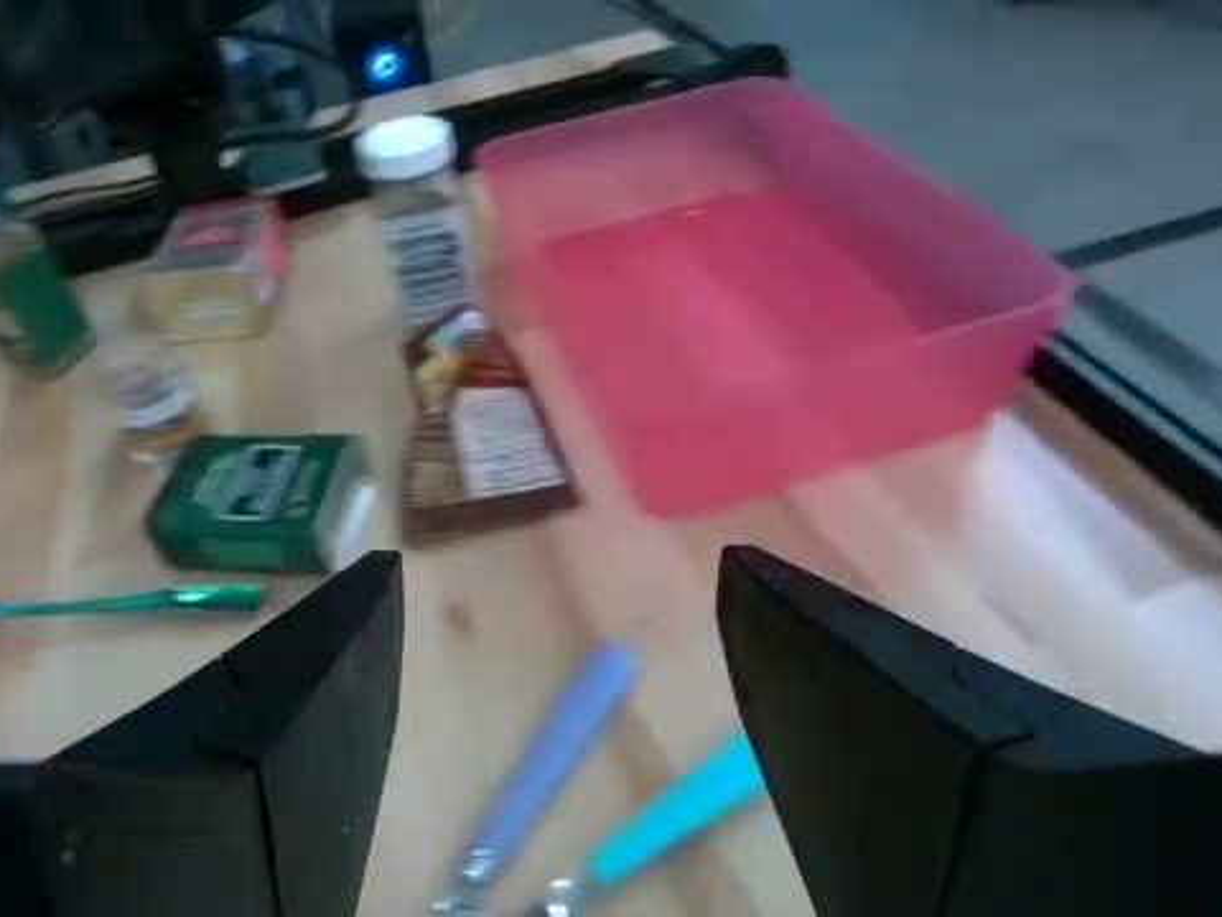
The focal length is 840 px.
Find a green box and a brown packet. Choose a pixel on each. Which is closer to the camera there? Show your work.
Green box: at (255, 497), depth ≈ 35.3 cm
Brown packet: at (482, 436), depth ≈ 39.5 cm
Depths: 35.3 < 39.5
Answer: green box
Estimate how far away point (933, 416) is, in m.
0.353
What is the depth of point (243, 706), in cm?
6.6
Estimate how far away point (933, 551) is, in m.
0.325
